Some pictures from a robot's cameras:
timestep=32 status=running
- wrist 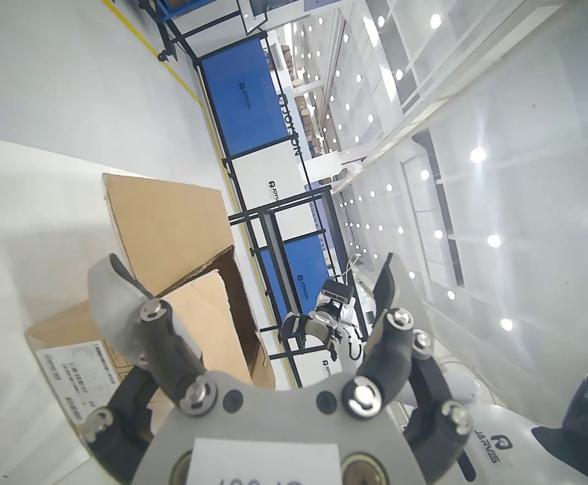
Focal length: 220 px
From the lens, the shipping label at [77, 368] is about 21cm away.
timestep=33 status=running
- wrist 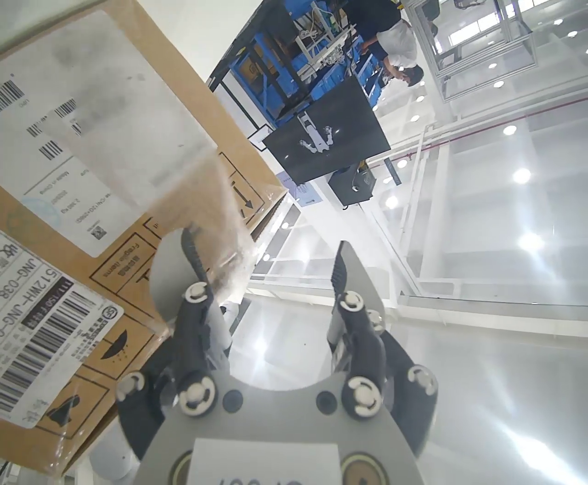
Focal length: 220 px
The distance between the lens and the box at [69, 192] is 11cm.
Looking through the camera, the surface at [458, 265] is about 547cm away.
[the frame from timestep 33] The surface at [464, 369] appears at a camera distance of 464cm.
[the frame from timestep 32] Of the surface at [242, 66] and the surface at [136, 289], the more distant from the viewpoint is the surface at [242, 66].
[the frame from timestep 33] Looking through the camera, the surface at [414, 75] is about 269cm away.
